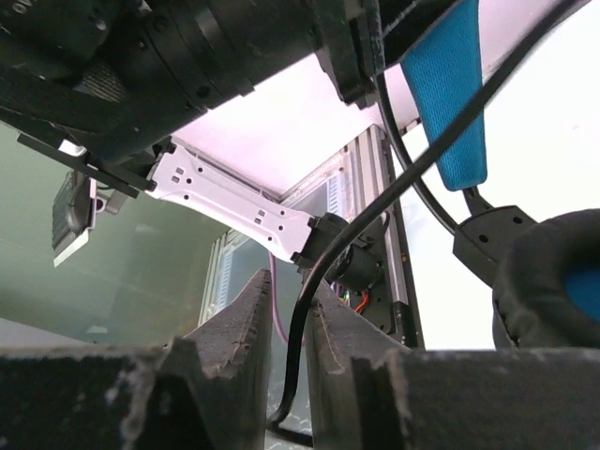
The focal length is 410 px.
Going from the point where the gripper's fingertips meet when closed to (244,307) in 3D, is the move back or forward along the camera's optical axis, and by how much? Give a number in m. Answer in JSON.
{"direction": "back", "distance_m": 0.048}

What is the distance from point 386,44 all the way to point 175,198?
1.046 ft

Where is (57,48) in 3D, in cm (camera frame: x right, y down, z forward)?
(-7.3, -5.3, 11.9)

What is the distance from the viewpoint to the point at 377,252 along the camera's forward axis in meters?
0.606

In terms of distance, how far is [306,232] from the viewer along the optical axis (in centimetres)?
50.4

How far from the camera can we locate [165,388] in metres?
0.036

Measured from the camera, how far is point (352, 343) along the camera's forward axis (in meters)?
0.078

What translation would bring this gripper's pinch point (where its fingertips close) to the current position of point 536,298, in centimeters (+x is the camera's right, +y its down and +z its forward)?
(9.3, 0.9, 0.2)

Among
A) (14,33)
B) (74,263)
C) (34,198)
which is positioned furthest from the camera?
(74,263)

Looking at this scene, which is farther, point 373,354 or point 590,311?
point 590,311

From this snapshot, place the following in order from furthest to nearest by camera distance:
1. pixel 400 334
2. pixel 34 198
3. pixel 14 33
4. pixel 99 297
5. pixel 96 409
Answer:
pixel 99 297 → pixel 34 198 → pixel 400 334 → pixel 14 33 → pixel 96 409

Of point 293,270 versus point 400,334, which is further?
point 293,270

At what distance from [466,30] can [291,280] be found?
0.611m

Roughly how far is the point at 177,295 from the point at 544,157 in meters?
1.602

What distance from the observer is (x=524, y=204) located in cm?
46.4

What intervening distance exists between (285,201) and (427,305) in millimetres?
477

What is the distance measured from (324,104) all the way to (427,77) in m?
0.559

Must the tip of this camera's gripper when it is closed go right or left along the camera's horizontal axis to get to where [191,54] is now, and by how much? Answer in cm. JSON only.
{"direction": "left", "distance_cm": 3.5}

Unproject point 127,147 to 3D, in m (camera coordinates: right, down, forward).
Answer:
(-0.073, -0.033, 0.168)

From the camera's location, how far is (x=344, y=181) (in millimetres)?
761

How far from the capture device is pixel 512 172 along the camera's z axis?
496mm

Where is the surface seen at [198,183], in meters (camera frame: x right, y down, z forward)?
(-0.116, -0.047, 0.455)

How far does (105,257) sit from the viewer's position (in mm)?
1571

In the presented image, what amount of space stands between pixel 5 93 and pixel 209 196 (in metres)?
0.331

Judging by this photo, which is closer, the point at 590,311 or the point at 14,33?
the point at 14,33

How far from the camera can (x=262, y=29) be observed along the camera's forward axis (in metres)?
0.148

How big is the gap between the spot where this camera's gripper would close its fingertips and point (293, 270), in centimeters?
63.0
